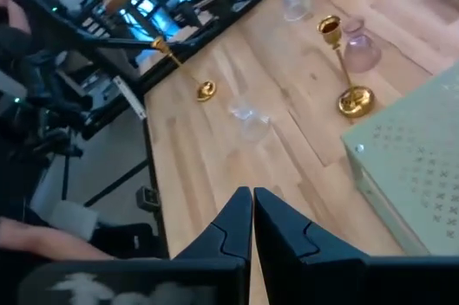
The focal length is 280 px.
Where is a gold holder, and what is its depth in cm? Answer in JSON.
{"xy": [207, 86], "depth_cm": 75.5}
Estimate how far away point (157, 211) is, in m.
0.672
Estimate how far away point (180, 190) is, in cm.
66.0
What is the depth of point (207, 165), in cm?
64.9
